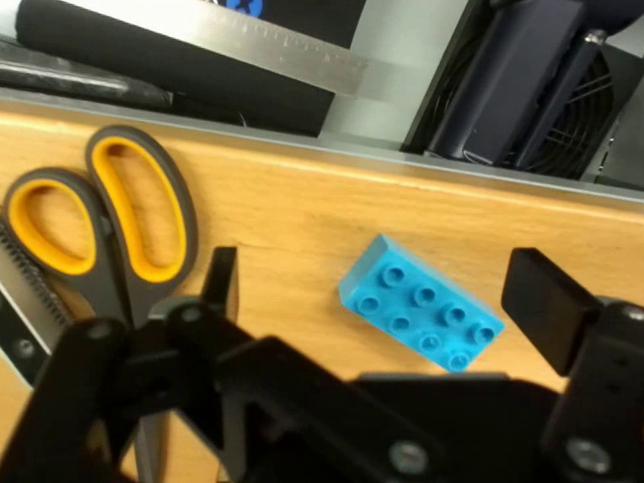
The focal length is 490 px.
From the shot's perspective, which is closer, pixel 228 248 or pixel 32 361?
pixel 228 248

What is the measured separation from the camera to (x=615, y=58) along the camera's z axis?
339 mm

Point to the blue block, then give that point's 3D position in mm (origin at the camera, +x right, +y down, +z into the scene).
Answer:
[419, 305], at (41, 28, 215)

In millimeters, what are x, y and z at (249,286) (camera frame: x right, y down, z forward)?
(-34, 21, 228)

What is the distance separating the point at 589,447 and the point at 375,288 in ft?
0.459

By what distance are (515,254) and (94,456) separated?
133mm

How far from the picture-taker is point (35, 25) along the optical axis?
293mm

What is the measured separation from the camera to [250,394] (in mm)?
88

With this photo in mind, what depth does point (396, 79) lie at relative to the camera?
0.345m

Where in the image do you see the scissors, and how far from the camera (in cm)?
(147,288), 21.3 cm

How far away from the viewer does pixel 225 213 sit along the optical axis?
214 mm

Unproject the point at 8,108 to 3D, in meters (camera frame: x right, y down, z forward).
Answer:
(-0.131, -0.056, 0.196)

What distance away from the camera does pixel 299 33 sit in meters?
0.294

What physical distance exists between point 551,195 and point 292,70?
6.41 inches

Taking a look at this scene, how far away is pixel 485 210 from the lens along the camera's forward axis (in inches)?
8.72

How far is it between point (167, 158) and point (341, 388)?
0.466 ft

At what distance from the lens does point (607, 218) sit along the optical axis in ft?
0.744

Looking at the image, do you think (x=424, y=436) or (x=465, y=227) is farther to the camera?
(x=465, y=227)

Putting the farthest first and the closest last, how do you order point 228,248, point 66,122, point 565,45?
point 565,45, point 66,122, point 228,248
